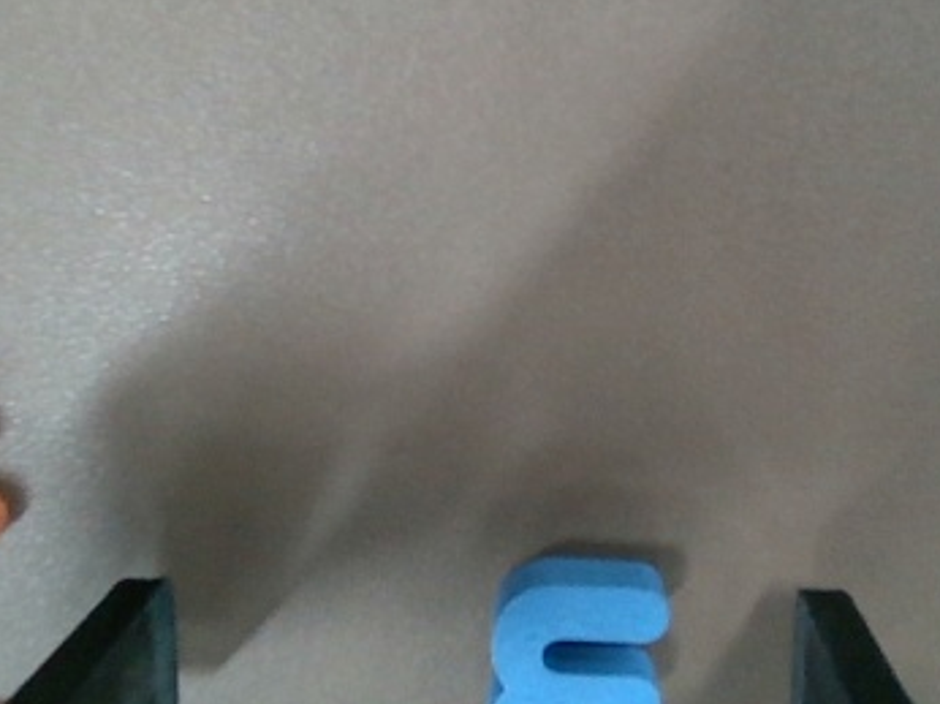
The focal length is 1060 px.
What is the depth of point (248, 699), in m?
0.154
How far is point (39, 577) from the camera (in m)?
0.149
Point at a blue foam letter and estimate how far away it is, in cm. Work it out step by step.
Position in the image: (577, 697)
Endpoints: (495, 680), (658, 692)
Apparent size = sqrt((658 - 495)**2 + (692 - 680)**2) = 163 px
True size ~ 2.3 cm
Depth = focal length * true size / apparent size = 1060 * 2.3 / 163 = 15.0 cm
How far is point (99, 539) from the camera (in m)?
0.148
